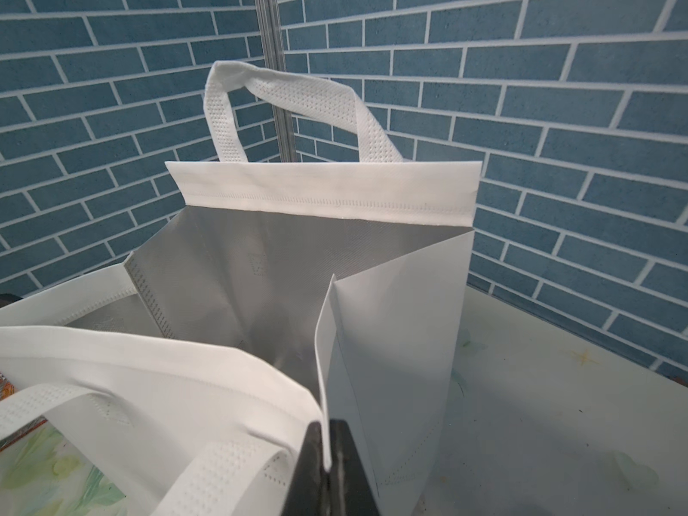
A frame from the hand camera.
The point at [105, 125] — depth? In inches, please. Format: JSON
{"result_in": 19.7}
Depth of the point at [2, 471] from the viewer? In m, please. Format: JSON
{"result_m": 0.317}
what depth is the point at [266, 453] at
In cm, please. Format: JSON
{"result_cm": 10.9}
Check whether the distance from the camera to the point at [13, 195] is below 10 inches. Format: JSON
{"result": false}
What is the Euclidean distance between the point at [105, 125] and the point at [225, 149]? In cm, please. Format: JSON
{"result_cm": 48.5}
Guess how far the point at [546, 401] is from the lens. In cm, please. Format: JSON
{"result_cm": 38.3}
